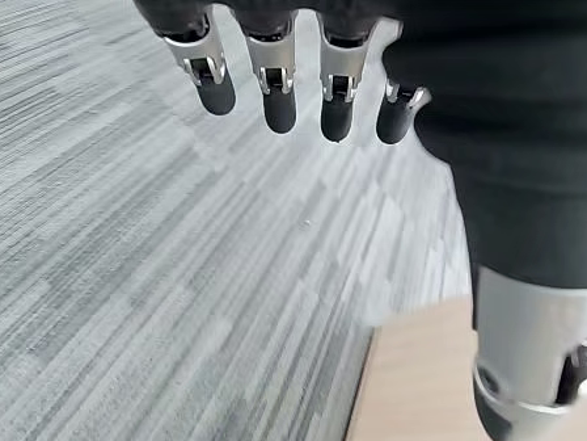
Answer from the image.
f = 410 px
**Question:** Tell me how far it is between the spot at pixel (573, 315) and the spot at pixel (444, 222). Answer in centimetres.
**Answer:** I'd say 164.6 centimetres.

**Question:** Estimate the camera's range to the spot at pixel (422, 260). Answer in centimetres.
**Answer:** I'd estimate 140.8 centimetres.

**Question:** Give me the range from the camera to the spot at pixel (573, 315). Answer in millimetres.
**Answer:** I'd estimate 85 millimetres.

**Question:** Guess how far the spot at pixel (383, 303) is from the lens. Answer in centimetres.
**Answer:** It's about 116.3 centimetres away.

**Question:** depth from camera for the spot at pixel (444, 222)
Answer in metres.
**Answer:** 1.636 metres, roughly.

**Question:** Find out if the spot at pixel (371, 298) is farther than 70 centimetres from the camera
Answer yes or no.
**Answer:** Yes.

